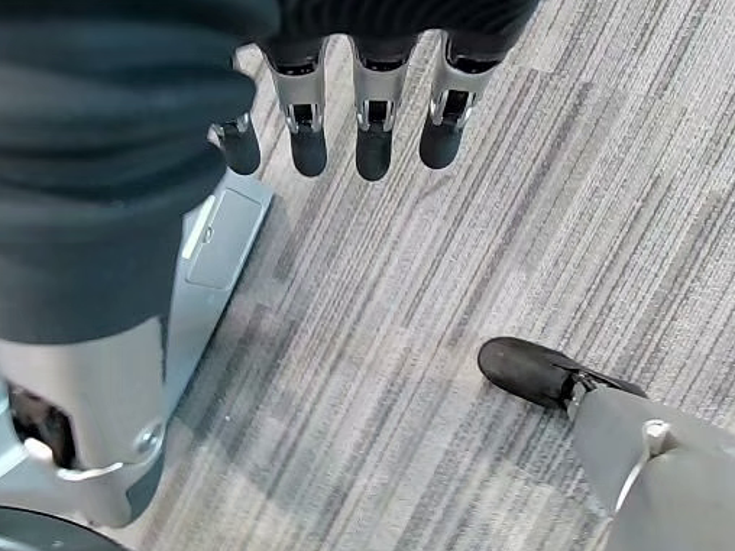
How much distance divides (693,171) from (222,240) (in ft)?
1.822

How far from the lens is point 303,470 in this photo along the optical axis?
62.2 centimetres

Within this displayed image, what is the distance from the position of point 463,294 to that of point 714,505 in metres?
0.425

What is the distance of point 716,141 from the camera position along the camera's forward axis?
1.781 ft

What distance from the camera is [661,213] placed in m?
0.548

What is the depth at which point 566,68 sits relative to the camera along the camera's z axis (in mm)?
599

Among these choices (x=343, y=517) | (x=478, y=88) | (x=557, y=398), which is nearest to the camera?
(x=478, y=88)

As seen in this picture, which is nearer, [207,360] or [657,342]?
[657,342]

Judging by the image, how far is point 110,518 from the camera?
0.067m

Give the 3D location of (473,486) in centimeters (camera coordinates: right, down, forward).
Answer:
(13.1, 26.1, 55.8)

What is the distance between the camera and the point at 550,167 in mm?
587

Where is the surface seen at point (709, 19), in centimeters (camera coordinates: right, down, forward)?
(39.5, -29.5, 56.3)

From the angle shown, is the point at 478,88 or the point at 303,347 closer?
the point at 478,88

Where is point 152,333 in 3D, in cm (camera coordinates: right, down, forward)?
(-2.7, 0.7, 5.6)

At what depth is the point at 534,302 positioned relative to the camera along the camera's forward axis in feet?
1.865

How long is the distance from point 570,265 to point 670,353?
0.467 feet

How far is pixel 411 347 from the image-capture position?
23.68 inches

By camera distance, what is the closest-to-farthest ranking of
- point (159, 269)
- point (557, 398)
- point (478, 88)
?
point (159, 269) → point (478, 88) → point (557, 398)

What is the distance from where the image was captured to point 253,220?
599mm

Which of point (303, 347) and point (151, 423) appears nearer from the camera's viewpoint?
point (151, 423)

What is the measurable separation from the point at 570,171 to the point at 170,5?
60.9 centimetres

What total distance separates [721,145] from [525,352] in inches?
12.58

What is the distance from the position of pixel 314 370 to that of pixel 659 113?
53.0 centimetres
